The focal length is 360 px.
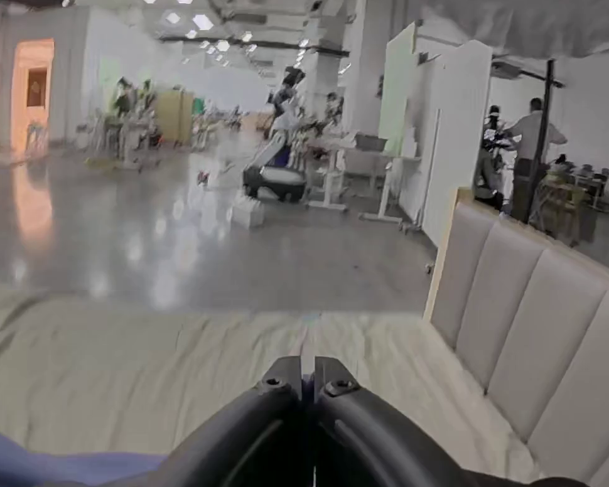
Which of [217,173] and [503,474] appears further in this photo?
[217,173]

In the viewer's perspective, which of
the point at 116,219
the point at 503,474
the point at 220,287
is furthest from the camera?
the point at 116,219

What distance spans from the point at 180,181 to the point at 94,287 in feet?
9.48

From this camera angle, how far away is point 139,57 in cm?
621.9

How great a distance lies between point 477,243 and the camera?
0.73 meters

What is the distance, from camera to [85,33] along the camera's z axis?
510.5 cm

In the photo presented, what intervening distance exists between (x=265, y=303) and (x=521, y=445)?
60.39 inches

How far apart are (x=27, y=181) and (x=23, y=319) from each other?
4.32 meters

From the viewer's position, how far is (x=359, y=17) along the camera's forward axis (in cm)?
510.2

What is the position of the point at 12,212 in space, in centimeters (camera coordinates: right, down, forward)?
(-277.4, -22.4, 264.5)

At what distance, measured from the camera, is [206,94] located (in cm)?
657.7

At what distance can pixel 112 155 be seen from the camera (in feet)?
17.78

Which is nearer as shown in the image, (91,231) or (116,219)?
(91,231)

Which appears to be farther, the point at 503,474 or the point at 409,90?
the point at 409,90

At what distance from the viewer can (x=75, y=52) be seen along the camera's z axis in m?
5.21

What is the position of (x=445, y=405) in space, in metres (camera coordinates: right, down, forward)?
(0.272, 0.323, 0.622)

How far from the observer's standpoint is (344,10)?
638.3 centimetres

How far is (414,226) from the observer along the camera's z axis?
3.43 m

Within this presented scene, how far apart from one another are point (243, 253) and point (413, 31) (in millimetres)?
2858

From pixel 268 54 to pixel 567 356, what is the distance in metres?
7.56

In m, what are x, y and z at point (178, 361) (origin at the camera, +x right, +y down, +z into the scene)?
(-0.257, 0.246, 0.682)

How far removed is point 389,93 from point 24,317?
13.636ft

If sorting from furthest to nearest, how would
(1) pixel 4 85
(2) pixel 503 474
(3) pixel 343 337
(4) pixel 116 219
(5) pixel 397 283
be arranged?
(1) pixel 4 85 > (4) pixel 116 219 > (5) pixel 397 283 > (3) pixel 343 337 > (2) pixel 503 474
